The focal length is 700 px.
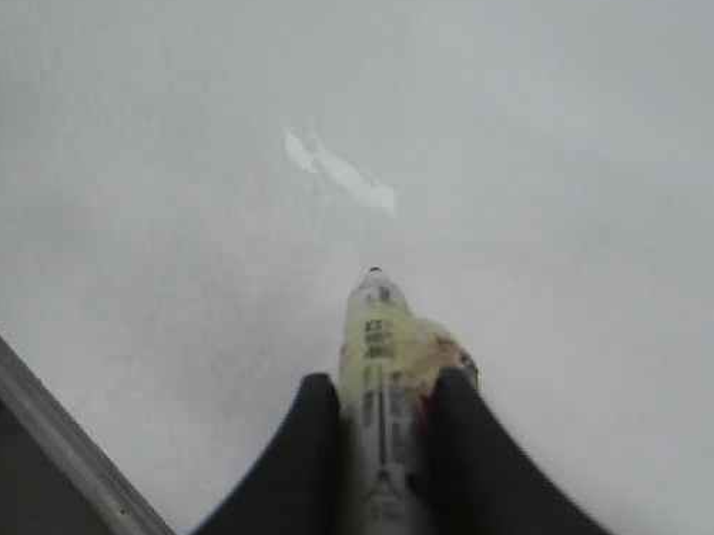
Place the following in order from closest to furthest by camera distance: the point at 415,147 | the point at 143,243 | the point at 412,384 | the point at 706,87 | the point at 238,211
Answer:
the point at 412,384
the point at 706,87
the point at 415,147
the point at 238,211
the point at 143,243

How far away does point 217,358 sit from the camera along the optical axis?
253mm

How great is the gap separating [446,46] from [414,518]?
15.9 centimetres

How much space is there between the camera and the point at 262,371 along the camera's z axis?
24.3 centimetres

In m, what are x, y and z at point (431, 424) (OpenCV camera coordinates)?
(0.011, 0.023, 0.102)

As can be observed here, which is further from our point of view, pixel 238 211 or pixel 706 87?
pixel 238 211

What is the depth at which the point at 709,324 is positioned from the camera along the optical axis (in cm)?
17.1

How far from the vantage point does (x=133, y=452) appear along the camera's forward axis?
275mm

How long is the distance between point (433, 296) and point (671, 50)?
9.3 centimetres

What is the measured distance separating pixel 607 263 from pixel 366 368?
0.097 meters

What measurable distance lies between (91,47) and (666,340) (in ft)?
0.801

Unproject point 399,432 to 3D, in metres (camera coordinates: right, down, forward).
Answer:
(0.006, 0.023, 0.096)

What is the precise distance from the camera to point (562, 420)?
0.190 m

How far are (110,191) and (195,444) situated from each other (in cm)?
10.5

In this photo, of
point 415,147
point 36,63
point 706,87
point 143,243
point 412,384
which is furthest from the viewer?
point 36,63

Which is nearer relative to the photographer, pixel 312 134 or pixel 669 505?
pixel 669 505

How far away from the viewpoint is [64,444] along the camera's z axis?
292 mm

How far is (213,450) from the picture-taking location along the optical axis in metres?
0.254

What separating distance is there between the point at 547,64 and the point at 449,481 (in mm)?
139

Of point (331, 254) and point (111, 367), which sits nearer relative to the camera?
point (331, 254)

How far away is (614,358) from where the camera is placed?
182 millimetres

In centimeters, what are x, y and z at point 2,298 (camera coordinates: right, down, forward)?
(-15.7, 1.4, 31.9)

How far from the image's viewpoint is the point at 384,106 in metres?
0.219
